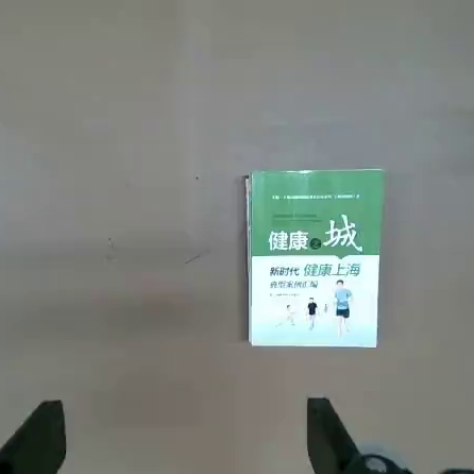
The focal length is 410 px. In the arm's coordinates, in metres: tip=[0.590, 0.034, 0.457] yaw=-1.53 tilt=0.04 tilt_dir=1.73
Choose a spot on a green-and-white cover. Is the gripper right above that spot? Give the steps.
Green-and-white cover: pixel (315, 222)
Where the gripper would land: (220, 257)
Gap right in the image ≈ 0.127 m
Gap up in the image ≈ 0.051 m
Image right, in the arm's axes = (cos(yaw), sin(yaw)) = (cos(-1.53), sin(-1.53)) = (0.041, -0.999)
Image up, in the arm's axes = (-sin(yaw), cos(yaw)) = (0.999, 0.041)
Move = gap right × image right + gap up × image up = 0.127 × (0.041, -0.999) + 0.051 × (0.999, 0.041) = (0.056, -0.125) m
Target = tip + move = (0.590, 0.034) + (0.056, -0.125) = (0.646, -0.091) m
Distance to move = √(0.056² + (-0.125)²) = 0.137 m
Lined up (within 0.02 m)? 0.137 ≥ 0.02, so no
